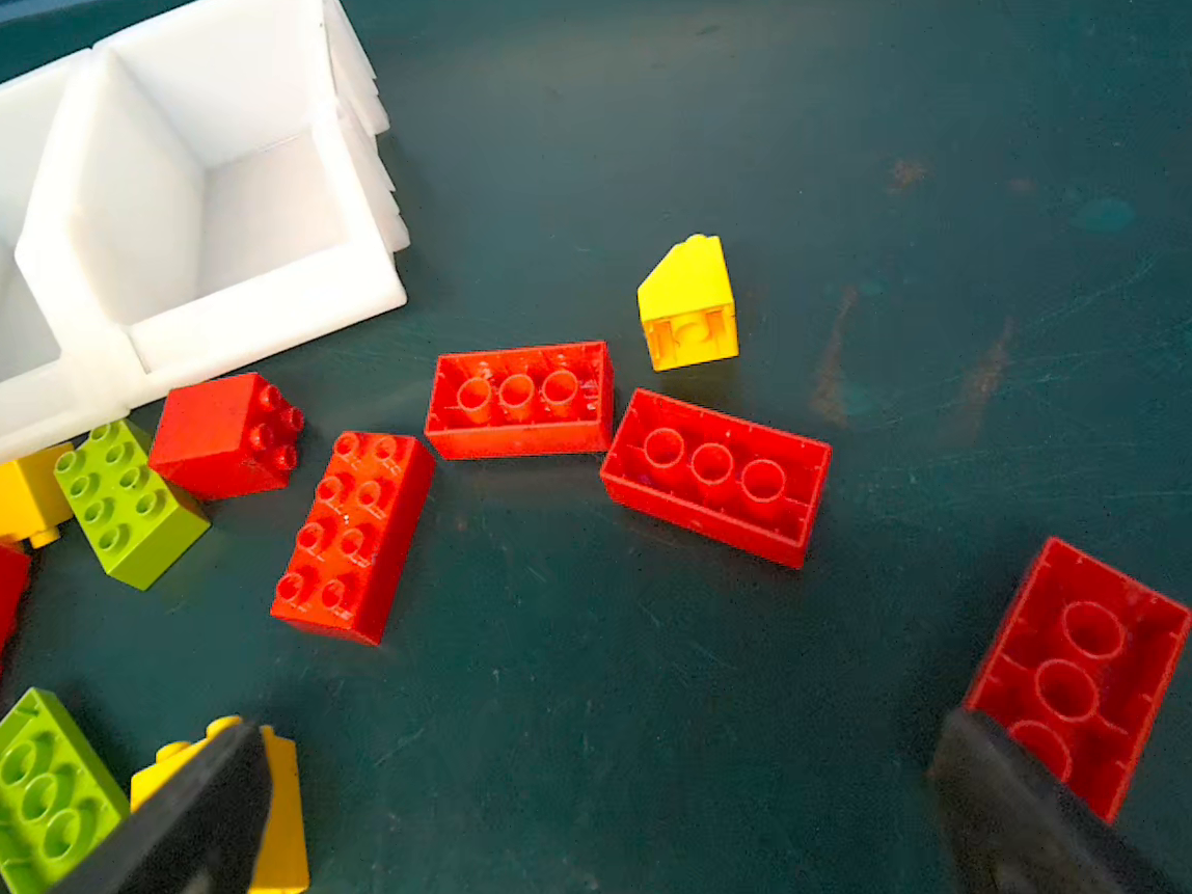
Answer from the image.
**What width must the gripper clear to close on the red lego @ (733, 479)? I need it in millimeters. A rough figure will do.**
36 millimeters

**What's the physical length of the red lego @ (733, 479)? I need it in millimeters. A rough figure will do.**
65 millimeters

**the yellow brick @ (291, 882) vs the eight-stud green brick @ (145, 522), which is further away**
the eight-stud green brick

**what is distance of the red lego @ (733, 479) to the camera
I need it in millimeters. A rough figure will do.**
215 millimeters

